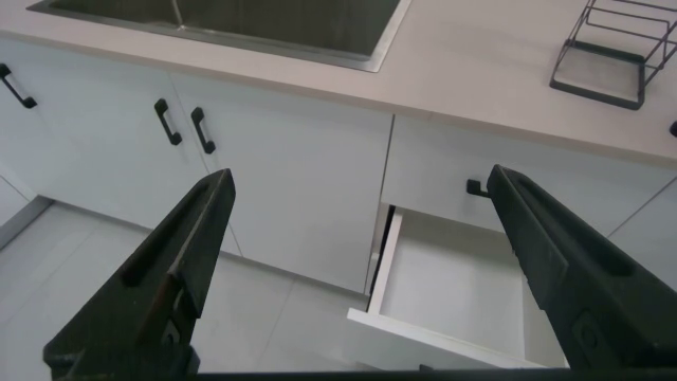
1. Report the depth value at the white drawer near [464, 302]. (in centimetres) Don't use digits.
seventy-two centimetres
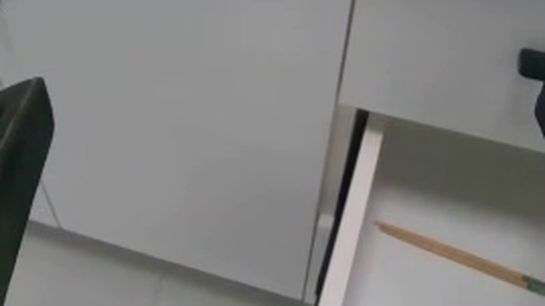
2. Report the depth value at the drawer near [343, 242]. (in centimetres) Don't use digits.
fifty-seven centimetres
